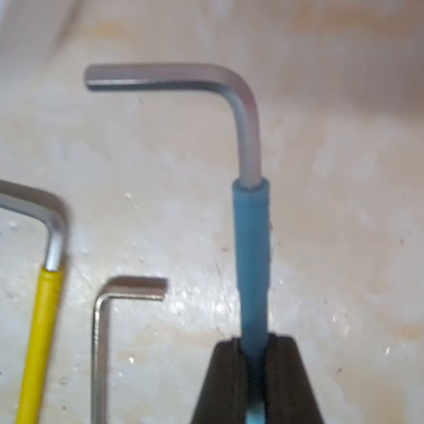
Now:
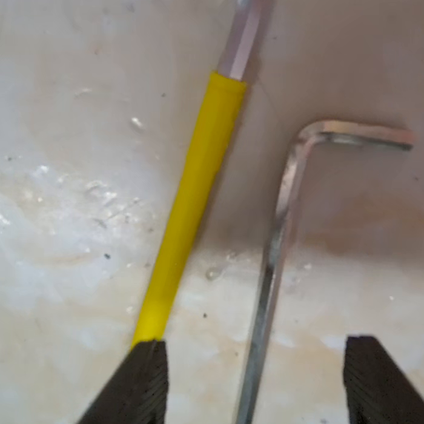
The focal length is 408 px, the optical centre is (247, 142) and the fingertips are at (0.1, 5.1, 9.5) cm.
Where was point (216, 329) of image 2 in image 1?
[72, 417]
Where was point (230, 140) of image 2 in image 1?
[61, 299]
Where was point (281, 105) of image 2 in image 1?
[87, 278]
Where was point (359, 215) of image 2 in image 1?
[148, 338]
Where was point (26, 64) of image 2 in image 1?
out of view
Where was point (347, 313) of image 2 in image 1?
[154, 401]
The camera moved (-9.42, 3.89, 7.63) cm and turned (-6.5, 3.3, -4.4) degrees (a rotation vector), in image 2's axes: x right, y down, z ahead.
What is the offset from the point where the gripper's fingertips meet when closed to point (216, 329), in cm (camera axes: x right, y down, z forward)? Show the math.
In image 1: (72, 417)
Lens distortion: small
Without the rotation = (72, 417) rotated by (6.5, -3.3, 4.4) degrees = (38, 346)
Shift in x = 38 - 216 = -178 px
Pixels from centre = 38 - 247 = -209 px
Depth = (focal length * move right - pixels from centre * move ahead) / shift = (408 * (-9.42) - (-209) * 7.63) / (-178) = (-3843.36 - (-1594.67)) / (-178) = -2248.69 / (-178) = 12.6 cm
Right of the camera ≈ -1.0 cm
Down from the camera ≈ 5.4 cm
Offset = (right, down, depth) - fingertips = (-1.0, 5.4, 12.6) - (0.1, 5.1, 9.5) = (-1.1, 0.3, 3.1) cm
Between the fingers? no
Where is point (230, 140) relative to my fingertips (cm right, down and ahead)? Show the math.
In image 1: (61, 299)
Lens distortion: small
Without the rotation = (61, 299) rotated by (6.5, -3.3, 4.4) degrees = (29, 236)
Shift in x = 29 - 230 = -201 px
Pixels from centre = 29 - 247 = -218 px
Depth = (focal length * move right - pixels from centre * move ahead) / shift = (408 * (-9.42) - (-218) * 7.63) / (-201) = (-3843.36 - (-1663.34)) / (-201) = -2180.02 / (-201) = 10.8 cm
Right of the camera = (x - centre x) * depth / focal length = (230 - 247) * 10.8 / 408 = -0.5 cm
Down from the camera = (y - centre y) * depth / focal length = (140 - 142) * 10.8 / 408 = -0.1 cm
Offset = (right, down, depth) - fingertips = (-0.5, -0.1, 10.8) - (0.1, 5.1, 9.5) = (-0.6, -5.2, 1.3) cm
Between the fingers? no
